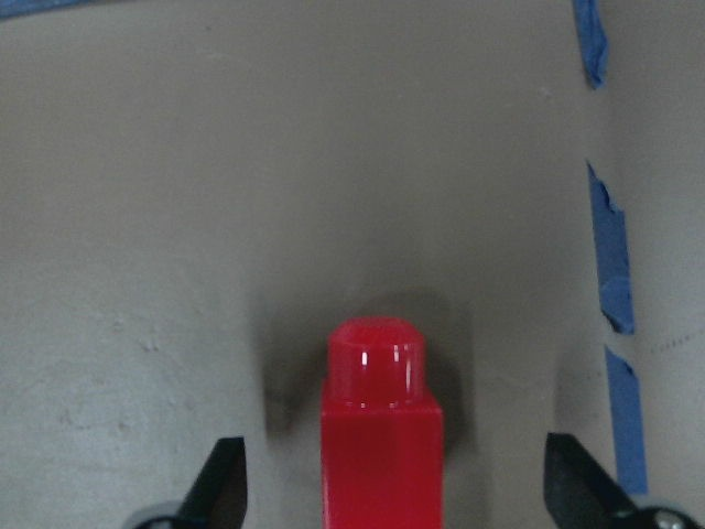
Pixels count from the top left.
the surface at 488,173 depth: 15.9 cm
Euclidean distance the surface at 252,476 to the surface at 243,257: 7.0 cm
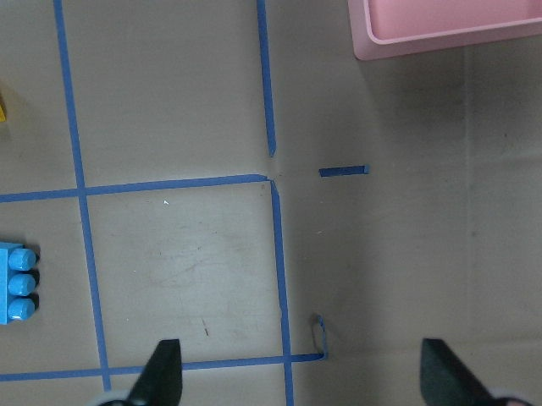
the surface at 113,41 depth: 46.9 cm
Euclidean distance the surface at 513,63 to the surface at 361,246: 28.7 cm
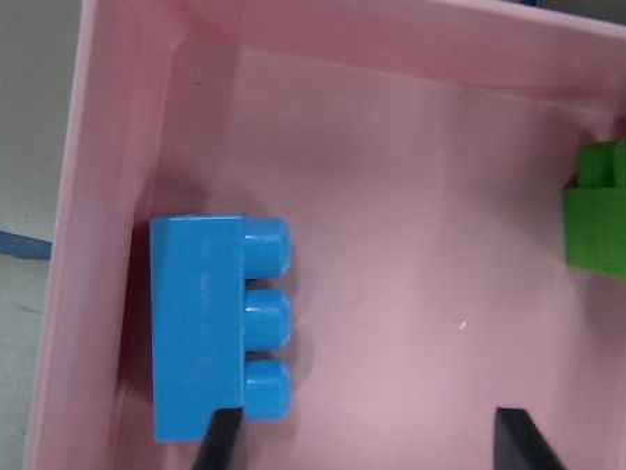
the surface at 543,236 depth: 32.2 cm
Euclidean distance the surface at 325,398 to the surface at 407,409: 4.2 cm
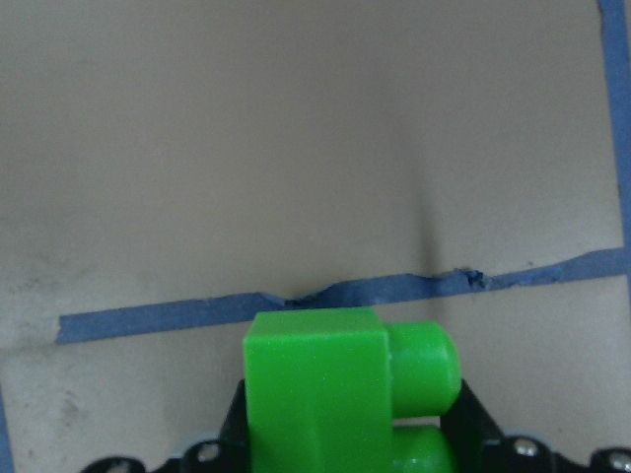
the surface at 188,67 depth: 16.1 cm
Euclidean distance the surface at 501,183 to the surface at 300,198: 7.3 cm
